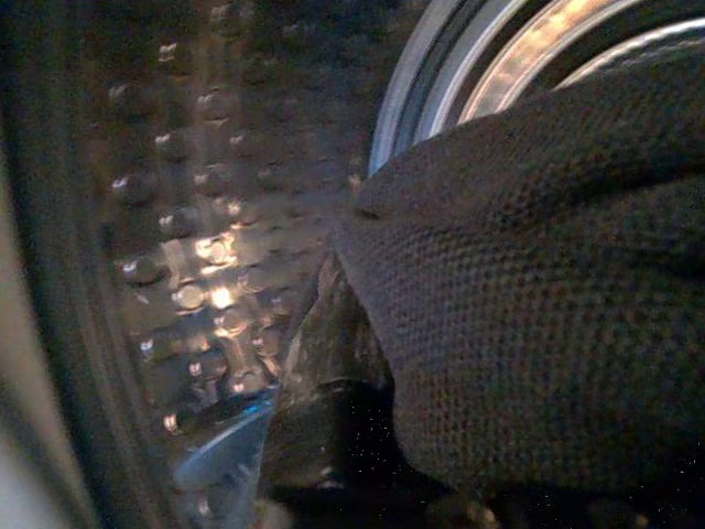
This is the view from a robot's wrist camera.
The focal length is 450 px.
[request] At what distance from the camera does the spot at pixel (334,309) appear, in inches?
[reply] 2.6
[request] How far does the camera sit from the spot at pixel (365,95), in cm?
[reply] 48.8
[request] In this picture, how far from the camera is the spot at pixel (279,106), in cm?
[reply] 41.1
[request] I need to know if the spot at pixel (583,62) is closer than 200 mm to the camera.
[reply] No.
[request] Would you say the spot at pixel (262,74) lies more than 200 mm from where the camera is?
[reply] Yes.
